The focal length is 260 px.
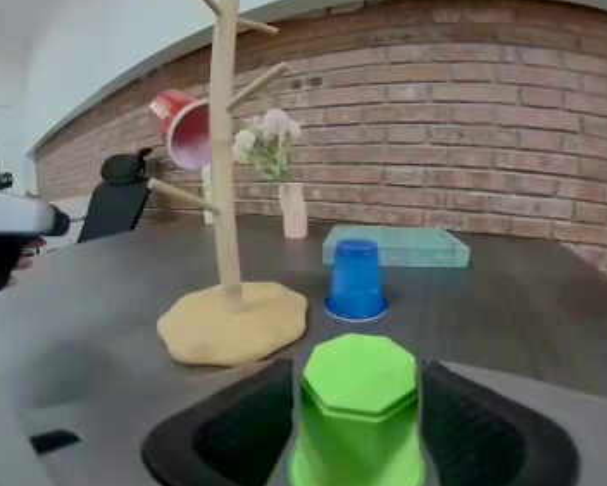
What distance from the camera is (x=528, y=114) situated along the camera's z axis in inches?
18.32

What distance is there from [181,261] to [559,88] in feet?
3.204

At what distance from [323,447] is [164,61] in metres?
1.393

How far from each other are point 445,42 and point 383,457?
842mm

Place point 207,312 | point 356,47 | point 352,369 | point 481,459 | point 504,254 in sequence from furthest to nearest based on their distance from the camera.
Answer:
point 356,47, point 504,254, point 207,312, point 352,369, point 481,459

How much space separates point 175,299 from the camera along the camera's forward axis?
13.19 inches

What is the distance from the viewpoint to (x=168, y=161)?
1155 millimetres

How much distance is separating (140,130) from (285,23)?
94.8 cm

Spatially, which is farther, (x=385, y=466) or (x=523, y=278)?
(x=523, y=278)

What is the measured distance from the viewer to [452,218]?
63.0cm

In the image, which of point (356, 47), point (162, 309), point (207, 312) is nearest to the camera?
point (207, 312)

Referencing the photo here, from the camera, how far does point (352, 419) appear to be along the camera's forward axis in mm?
79

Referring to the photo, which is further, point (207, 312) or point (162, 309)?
point (162, 309)

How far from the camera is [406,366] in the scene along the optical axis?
0.276 ft

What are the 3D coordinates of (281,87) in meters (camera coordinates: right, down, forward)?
(-0.086, -0.517, 0.793)

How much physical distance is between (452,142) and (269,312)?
630 mm

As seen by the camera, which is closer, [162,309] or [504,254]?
[162,309]

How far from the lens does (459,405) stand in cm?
6.2

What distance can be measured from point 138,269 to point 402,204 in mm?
649

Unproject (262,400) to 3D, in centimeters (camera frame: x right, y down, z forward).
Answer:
(-1.5, 5.2, 8.0)

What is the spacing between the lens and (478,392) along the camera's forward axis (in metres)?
0.059

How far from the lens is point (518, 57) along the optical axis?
0.437 m

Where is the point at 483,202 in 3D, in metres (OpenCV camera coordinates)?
(0.475, -0.108, 0.580)
